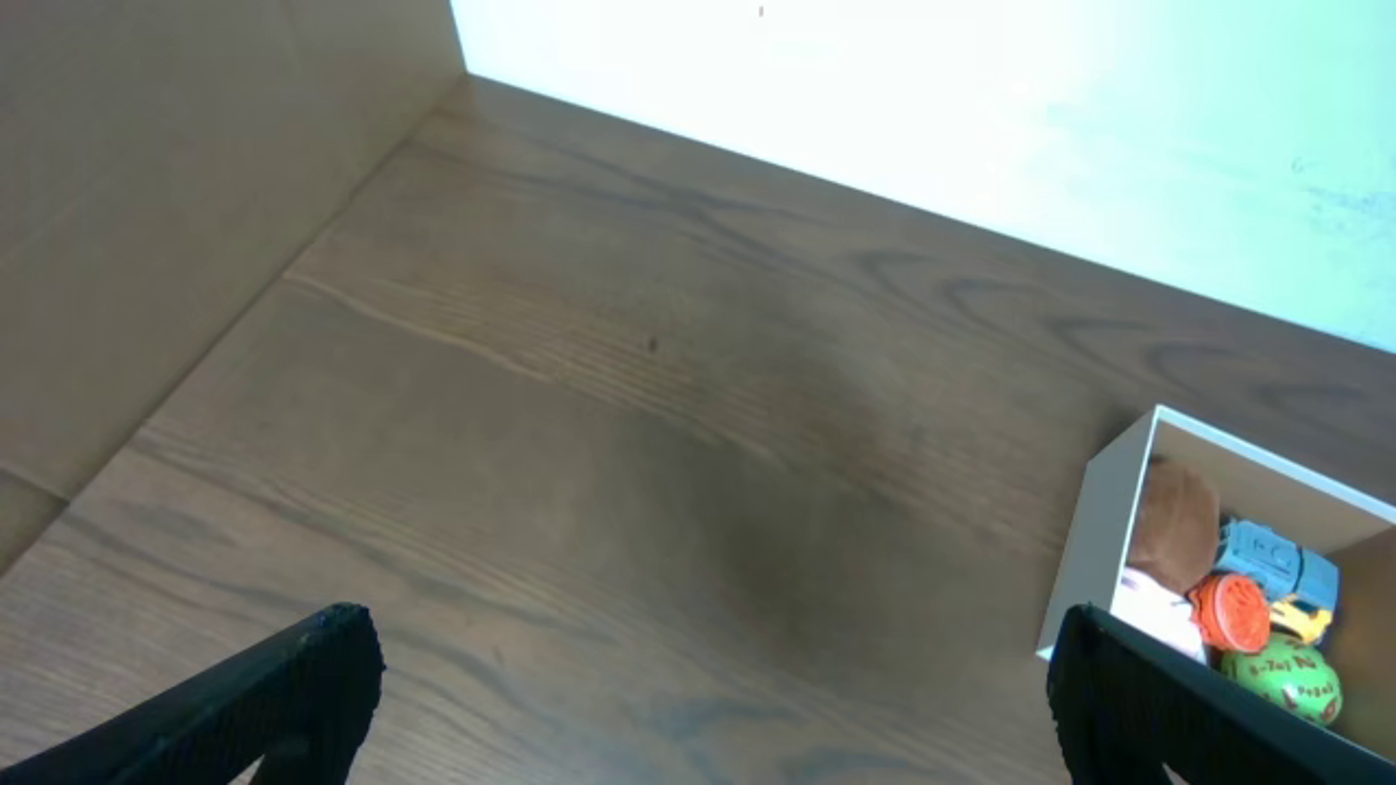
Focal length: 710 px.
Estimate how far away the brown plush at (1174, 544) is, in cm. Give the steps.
Real size: about 8.8 cm
Endpoints: (1165, 586), (1191, 469)
Size in pixels = sqrt((1191 - 1165)^2 + (586 - 469)^2) = 120 px
Distance = focal length * real size / size in pixels = 710 * 8.8 / 120 = 52.1 cm
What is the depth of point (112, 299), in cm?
53.0
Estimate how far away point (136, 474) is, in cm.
56.7
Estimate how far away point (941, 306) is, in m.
0.696
